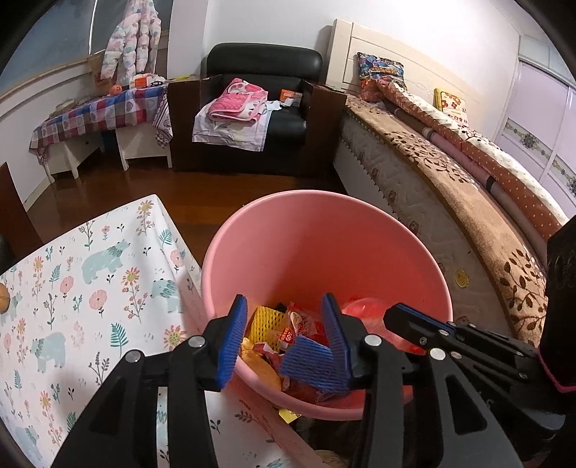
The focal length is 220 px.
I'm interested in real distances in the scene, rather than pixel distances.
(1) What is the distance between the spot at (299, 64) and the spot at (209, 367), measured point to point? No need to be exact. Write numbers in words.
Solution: One hundred sixty-four centimetres.
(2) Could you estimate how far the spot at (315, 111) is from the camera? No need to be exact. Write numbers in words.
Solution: Ninety-four centimetres.
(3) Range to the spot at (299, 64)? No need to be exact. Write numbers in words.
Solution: One hundred thirteen centimetres.
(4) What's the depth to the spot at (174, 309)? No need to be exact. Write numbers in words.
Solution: Sixteen centimetres.
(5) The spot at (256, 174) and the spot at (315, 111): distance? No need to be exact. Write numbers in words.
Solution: Forty-eight centimetres.
